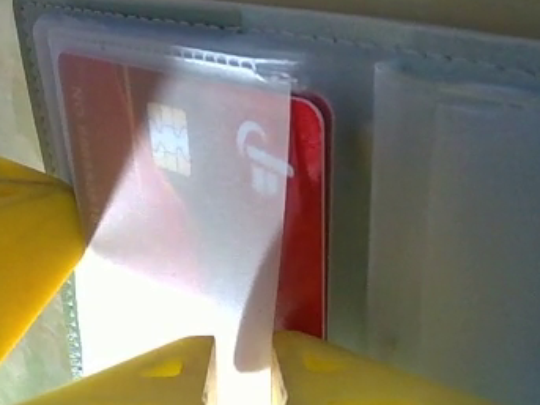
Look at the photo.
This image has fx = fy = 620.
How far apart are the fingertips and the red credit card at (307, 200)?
I estimate 1.2 in.
